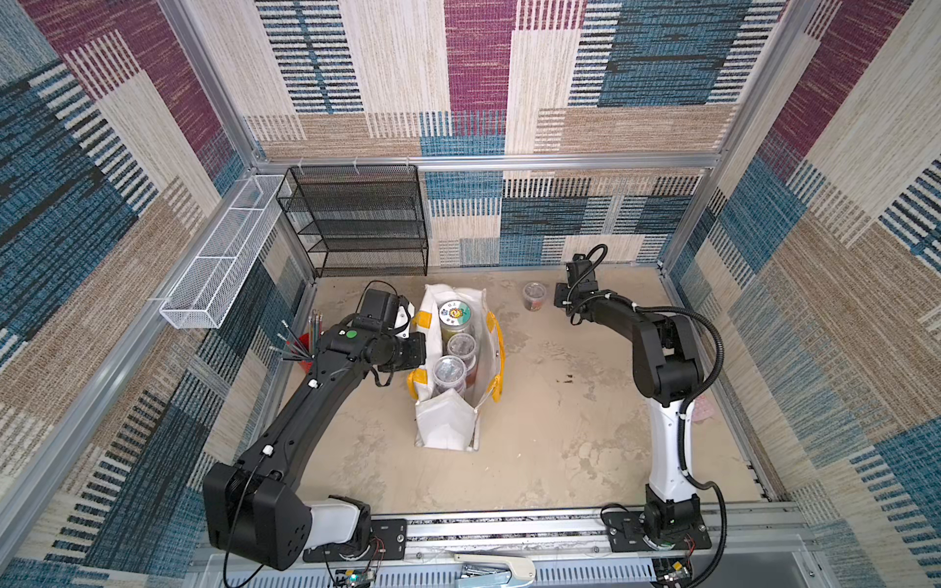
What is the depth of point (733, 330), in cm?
96.1
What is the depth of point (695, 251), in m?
1.111
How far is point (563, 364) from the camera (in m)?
1.011
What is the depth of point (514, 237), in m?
1.185
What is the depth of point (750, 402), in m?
0.911
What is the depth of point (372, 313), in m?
0.616
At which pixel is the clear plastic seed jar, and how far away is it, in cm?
(534, 293), 111.1 cm
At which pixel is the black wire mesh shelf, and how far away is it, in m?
(350, 220), 1.122 m
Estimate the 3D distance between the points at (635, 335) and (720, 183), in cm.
65.6
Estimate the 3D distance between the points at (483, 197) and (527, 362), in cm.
48.5
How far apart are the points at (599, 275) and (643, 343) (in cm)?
63.9
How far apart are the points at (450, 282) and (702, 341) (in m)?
0.789
